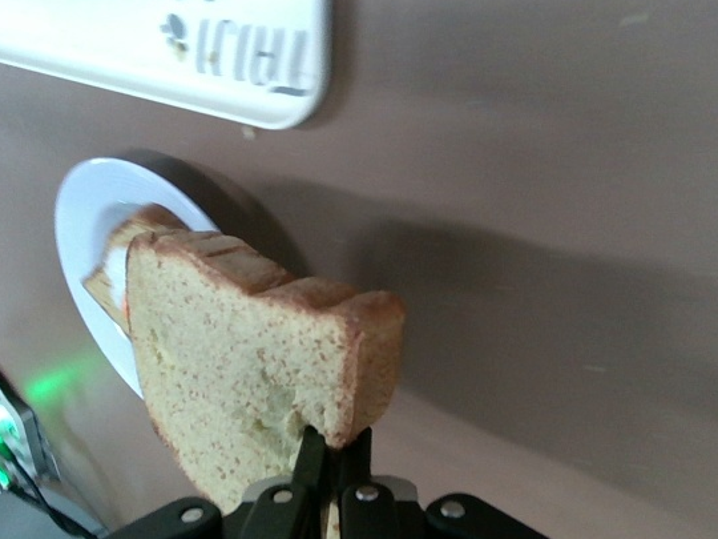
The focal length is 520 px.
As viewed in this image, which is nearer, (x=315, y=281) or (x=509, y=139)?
(x=315, y=281)

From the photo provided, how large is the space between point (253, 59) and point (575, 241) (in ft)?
0.582

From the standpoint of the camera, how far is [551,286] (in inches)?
8.92

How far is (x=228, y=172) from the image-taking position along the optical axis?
0.309 meters

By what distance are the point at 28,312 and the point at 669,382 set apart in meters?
0.620

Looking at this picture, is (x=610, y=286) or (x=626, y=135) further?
(x=610, y=286)

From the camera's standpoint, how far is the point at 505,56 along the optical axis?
198 millimetres

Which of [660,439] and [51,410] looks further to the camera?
[51,410]

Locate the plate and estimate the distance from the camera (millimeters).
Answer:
(77, 216), 362 millimeters

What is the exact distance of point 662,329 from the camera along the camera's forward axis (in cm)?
20.7

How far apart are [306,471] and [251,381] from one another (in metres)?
0.045

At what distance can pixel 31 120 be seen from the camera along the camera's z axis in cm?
41.0

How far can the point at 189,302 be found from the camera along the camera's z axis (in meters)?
0.183

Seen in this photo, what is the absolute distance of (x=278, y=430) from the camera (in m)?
0.165

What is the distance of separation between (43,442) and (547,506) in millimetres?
753

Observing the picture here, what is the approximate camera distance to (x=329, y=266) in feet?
0.971

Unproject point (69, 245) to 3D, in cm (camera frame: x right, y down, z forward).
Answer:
(-21.5, -1.8, 38.5)

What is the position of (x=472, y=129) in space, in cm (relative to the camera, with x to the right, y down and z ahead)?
(4.8, -5.9, 21.7)
